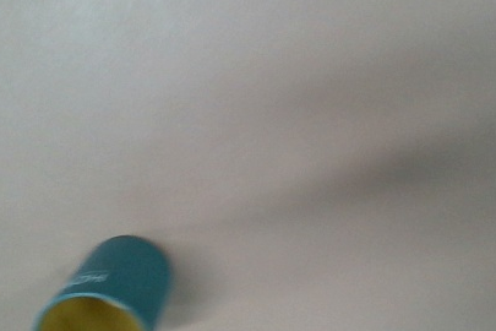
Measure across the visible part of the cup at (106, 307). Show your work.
Physical size ~ 6.8 cm
Opposite edges: (60, 291), (155, 325)
Size in the image = sqrt((155 - 60)**2 + (325 - 291)**2) = 101 px
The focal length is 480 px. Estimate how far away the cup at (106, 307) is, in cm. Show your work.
Distance = focal length * physical size / size in the image = 480 * 6.8 / 101 = 32.3 cm
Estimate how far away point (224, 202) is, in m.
0.40
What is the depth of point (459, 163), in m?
0.39
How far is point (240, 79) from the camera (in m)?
0.36
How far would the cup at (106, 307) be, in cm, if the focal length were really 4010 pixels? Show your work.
Distance = focal length * physical size / size in the image = 4010 * 6.8 / 101 = 270.0 cm
